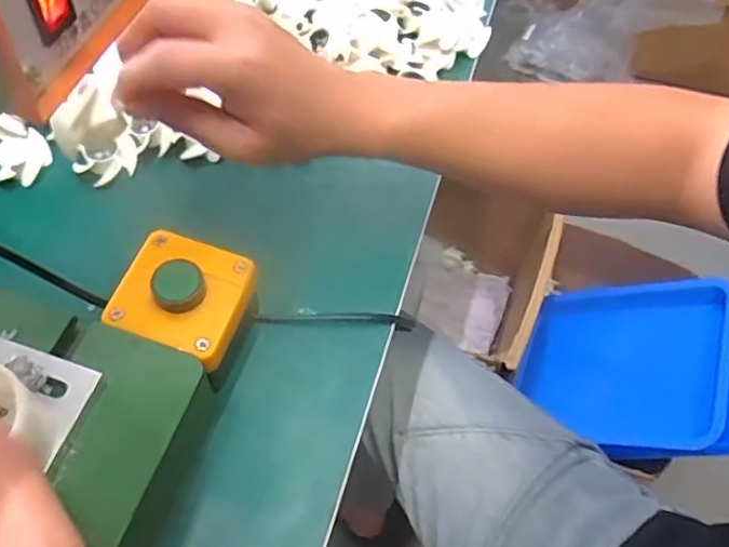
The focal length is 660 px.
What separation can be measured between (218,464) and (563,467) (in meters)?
0.31

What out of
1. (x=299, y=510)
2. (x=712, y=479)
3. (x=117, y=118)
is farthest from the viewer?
(x=712, y=479)

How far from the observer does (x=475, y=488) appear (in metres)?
0.56

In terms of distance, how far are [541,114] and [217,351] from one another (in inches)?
8.71

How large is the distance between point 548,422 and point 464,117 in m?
0.34

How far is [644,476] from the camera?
0.86m

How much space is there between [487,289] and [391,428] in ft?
1.93

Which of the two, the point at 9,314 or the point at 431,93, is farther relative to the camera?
the point at 431,93

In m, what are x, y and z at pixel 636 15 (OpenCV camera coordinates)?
(0.581, -0.551, 1.431)

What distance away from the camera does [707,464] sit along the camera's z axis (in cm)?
78.7

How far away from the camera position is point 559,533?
0.51 metres

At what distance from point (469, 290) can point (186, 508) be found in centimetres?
83.4

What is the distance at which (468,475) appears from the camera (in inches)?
21.98

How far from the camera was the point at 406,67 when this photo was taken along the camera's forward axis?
53.4 centimetres

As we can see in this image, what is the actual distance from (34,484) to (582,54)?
1.57 meters

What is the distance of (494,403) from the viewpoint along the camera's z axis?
1.954ft

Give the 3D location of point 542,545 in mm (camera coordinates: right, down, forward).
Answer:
(134, 205, 503)

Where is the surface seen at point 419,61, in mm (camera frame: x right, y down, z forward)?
(44, -172, 537)

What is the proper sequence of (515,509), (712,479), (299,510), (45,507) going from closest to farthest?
1. (45,507)
2. (299,510)
3. (515,509)
4. (712,479)

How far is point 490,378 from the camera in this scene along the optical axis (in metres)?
0.63

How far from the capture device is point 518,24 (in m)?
1.77
